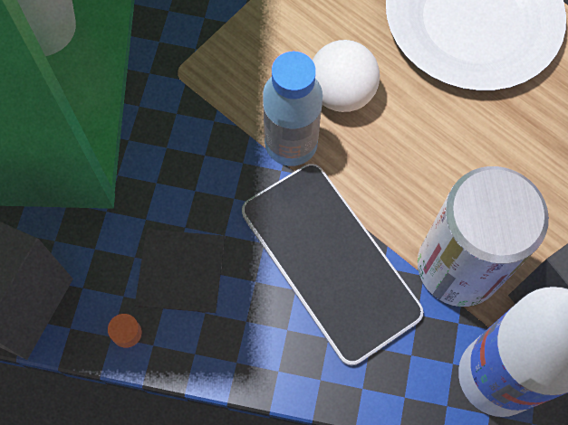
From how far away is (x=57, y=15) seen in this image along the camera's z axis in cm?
63.3

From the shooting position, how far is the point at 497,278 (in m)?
0.543

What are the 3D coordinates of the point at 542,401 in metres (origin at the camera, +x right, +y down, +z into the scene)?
(0.161, 0.118, 0.507)

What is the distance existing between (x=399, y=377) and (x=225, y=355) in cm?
12.9

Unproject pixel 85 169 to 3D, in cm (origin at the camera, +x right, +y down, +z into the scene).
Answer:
(-13.6, -3.0, 57.1)

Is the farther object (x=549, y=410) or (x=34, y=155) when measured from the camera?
(x=549, y=410)

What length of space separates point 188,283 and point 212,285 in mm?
18

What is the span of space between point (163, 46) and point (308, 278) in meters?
0.236

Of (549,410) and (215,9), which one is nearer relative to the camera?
(549,410)

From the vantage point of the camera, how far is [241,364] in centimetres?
60.2

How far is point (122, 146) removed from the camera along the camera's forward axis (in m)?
0.661

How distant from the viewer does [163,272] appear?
2.043ft

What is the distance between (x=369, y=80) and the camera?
0.632 m

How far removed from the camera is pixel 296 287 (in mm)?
613

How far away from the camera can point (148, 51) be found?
69.2cm

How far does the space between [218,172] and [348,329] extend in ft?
0.533
